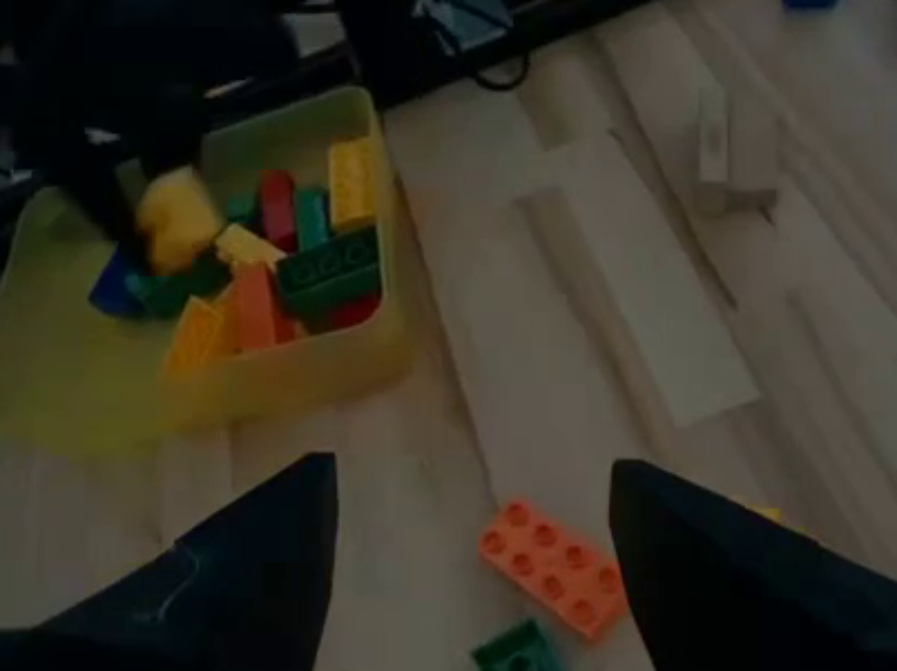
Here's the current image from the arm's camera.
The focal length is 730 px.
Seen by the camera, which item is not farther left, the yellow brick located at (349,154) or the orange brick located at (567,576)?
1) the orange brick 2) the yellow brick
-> 1
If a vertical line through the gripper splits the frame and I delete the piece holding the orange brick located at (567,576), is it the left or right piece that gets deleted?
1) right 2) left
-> 1
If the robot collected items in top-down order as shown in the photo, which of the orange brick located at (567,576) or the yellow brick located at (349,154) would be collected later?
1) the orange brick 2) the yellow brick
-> 1
